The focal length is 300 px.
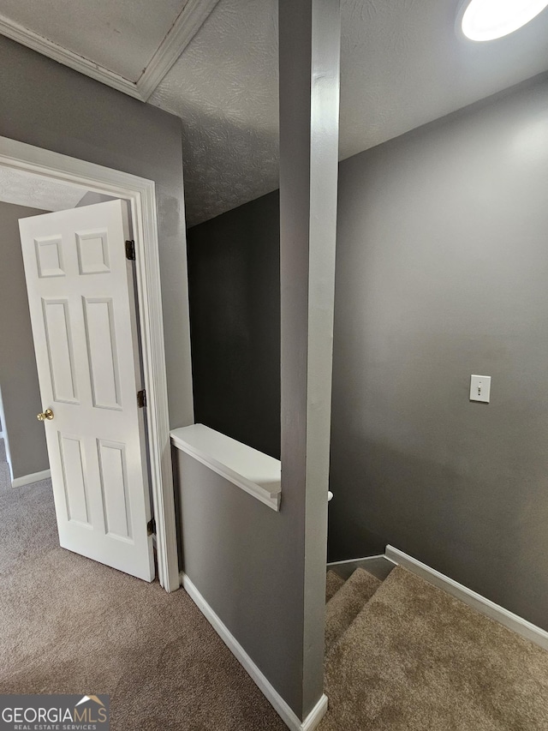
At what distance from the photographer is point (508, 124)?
1249 mm

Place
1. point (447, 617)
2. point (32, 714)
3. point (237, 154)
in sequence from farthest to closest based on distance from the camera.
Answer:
1. point (237, 154)
2. point (447, 617)
3. point (32, 714)

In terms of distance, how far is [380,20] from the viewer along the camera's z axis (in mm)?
948

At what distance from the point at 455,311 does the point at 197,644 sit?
1965mm

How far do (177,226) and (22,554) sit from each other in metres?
2.25

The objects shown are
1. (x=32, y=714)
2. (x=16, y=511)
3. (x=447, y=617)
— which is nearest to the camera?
(x=32, y=714)

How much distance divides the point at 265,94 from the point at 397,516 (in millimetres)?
2232

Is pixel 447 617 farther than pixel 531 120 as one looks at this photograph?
Yes

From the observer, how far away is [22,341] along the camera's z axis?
2.71 meters

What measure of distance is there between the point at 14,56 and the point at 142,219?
59cm

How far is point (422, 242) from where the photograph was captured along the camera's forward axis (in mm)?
1531

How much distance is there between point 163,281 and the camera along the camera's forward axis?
146cm

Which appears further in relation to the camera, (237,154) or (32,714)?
(237,154)

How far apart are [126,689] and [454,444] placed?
1.77m

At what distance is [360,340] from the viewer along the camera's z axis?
1825 millimetres

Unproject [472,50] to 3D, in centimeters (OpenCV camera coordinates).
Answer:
(70, -111, 106)

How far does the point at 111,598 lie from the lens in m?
1.61

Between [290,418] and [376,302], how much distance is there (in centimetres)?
113

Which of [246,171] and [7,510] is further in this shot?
[7,510]

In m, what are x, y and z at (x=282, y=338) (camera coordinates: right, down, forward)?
(0.03, -0.08, 0.88)

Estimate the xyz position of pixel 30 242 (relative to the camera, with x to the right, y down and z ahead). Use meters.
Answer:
(-1.39, -0.70, 1.71)

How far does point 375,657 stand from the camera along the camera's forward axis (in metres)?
1.25

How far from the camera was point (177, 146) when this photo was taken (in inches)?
57.2
